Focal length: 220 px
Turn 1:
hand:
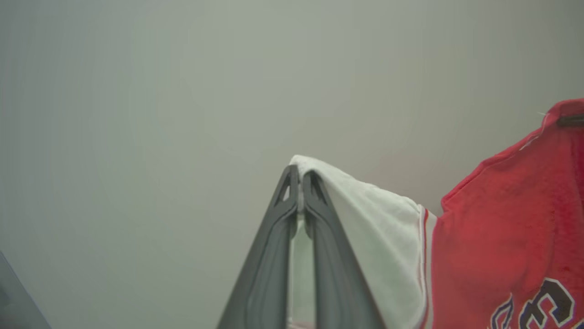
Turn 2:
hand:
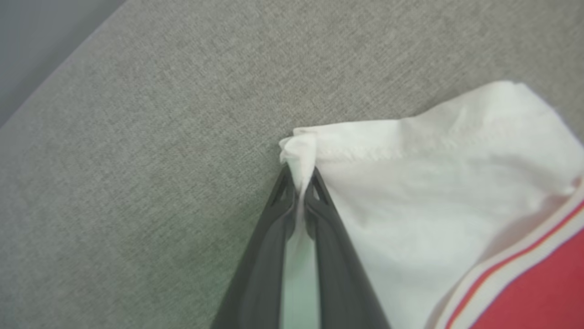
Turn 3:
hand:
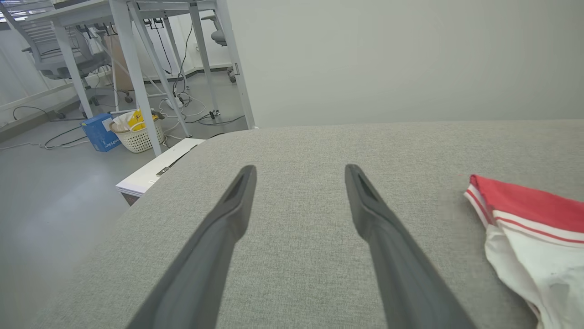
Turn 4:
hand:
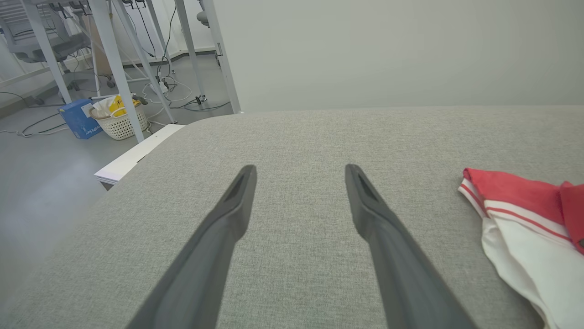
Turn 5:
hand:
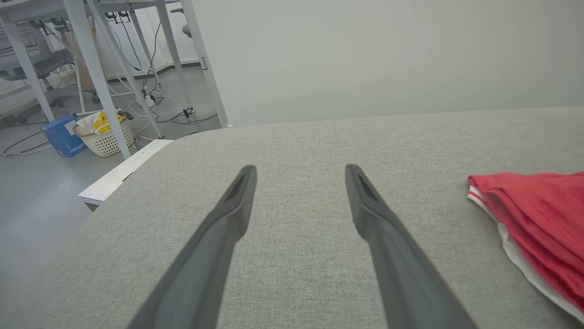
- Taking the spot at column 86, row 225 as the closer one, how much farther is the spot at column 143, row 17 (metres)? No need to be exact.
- It's 2.05 m farther away.
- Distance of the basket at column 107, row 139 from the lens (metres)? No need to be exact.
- 1.21 m from the camera.
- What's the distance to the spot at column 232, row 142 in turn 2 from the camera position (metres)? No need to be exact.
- The camera is 0.09 m from the spot at column 232, row 142 in turn 2.
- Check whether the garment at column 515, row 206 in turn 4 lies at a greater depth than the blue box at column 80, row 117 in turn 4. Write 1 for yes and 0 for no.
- 0
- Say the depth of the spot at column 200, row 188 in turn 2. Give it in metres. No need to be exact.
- Close to 0.09 m.
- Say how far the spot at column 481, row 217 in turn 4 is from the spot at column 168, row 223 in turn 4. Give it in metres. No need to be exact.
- Looks like 0.31 m.
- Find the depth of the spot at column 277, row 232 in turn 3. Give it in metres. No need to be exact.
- 0.25 m from the camera.
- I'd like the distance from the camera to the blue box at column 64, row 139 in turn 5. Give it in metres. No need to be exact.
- I'd say 1.26 m.
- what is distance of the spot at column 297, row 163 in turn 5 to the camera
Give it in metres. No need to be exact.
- The spot at column 297, row 163 in turn 5 sits about 0.31 m away.
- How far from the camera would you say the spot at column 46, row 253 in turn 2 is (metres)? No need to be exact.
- The camera is 0.09 m from the spot at column 46, row 253 in turn 2.
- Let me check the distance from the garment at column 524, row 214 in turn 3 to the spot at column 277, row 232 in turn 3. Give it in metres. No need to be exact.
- That's roughly 0.24 m.
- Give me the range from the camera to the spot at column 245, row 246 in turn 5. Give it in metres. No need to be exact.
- Around 0.22 m.
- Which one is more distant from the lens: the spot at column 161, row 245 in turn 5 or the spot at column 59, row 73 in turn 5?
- The spot at column 59, row 73 in turn 5, I'd say.
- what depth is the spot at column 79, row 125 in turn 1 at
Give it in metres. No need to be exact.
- Looks like 0.33 m.
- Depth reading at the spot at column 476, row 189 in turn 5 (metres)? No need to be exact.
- 0.22 m.
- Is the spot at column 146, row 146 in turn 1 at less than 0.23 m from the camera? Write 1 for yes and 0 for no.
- 0
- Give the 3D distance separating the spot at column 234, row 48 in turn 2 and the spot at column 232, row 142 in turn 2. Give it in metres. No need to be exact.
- They're about 0.04 m apart.
